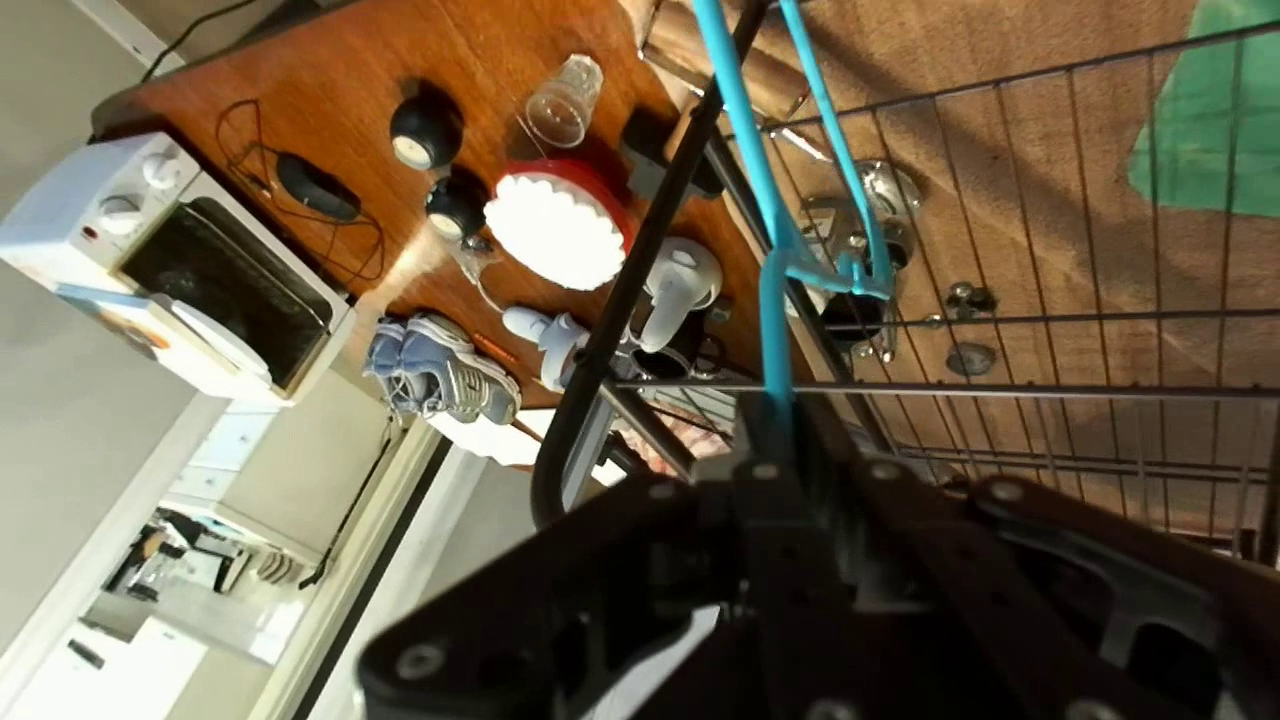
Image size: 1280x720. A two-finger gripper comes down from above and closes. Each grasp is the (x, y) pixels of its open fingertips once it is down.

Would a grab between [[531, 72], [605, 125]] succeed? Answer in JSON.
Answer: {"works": true}

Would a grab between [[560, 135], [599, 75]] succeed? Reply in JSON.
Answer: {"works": true}

